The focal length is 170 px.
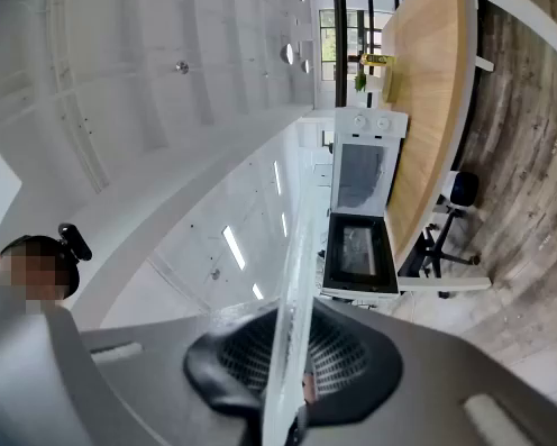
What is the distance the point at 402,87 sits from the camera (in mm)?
413

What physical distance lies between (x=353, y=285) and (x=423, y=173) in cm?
38.4

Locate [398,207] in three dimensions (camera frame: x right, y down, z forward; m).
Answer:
(0.436, -0.054, 0.526)

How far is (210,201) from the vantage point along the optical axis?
11.671 ft

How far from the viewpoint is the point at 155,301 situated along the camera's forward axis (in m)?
2.215

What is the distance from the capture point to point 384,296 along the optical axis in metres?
0.432

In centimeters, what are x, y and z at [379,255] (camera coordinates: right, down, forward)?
(35.1, 11.9, 52.9)

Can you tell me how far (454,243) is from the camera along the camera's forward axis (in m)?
1.019

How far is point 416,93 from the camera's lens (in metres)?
0.333

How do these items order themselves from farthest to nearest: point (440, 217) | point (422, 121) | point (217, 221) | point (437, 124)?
point (217, 221) → point (440, 217) → point (422, 121) → point (437, 124)

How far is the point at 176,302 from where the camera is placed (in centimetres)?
260.3

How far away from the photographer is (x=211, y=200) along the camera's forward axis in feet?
11.763

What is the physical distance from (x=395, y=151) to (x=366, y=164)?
0.119m

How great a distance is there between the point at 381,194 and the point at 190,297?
11.434 feet

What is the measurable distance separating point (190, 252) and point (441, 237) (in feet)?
12.169

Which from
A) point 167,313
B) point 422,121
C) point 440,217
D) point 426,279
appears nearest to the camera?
point 422,121

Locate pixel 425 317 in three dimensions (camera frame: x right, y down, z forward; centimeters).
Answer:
(136.2, 93.5, 115.2)

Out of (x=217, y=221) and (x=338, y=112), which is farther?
(x=217, y=221)

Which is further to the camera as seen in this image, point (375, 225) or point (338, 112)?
point (375, 225)

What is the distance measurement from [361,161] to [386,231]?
29.8 cm

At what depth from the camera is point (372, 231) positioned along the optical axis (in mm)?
614

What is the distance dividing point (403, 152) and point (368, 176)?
16.1 cm
